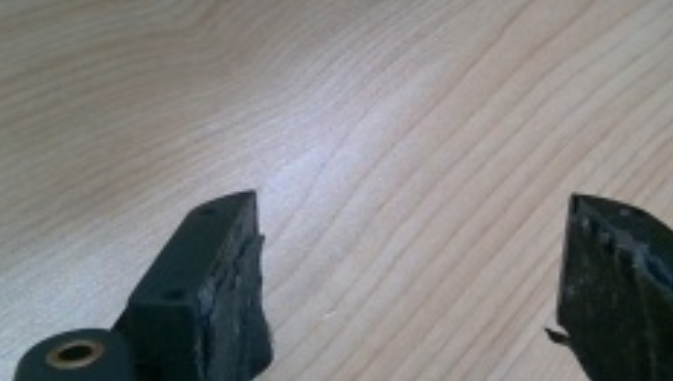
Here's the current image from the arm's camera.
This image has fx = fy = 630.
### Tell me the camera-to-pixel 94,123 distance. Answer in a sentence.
The distance from the camera to pixel 94,123 is 15.6 centimeters.

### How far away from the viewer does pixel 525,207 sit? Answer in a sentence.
The z-distance from the camera to pixel 525,207 is 19.1 centimeters.

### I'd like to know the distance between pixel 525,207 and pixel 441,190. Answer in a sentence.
In the real scene, pixel 525,207 and pixel 441,190 are separated by 2.9 centimeters, point to point.

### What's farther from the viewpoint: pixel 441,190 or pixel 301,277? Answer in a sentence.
Of pixel 441,190 and pixel 301,277, the more remote from the camera is pixel 441,190.

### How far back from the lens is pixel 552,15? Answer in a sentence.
The estimated depth of pixel 552,15 from the camera is 23.4 centimeters.

